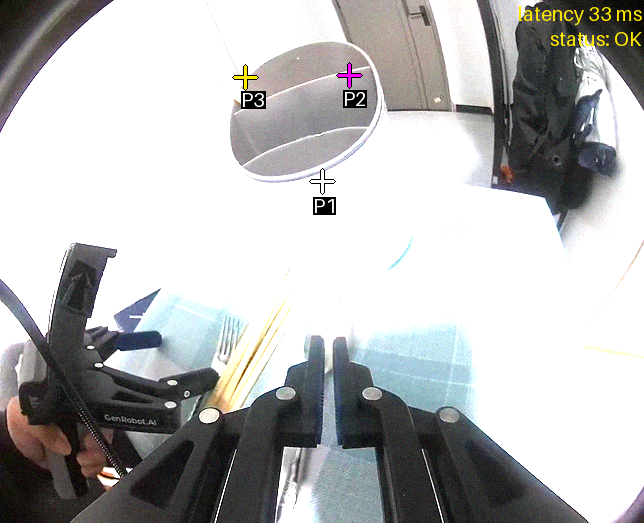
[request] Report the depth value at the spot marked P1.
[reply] Roughly 127 mm.
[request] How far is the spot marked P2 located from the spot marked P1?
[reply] Roughly 86 mm.
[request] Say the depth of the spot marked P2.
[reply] Roughly 125 mm.
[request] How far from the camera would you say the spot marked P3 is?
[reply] Roughly 934 mm.
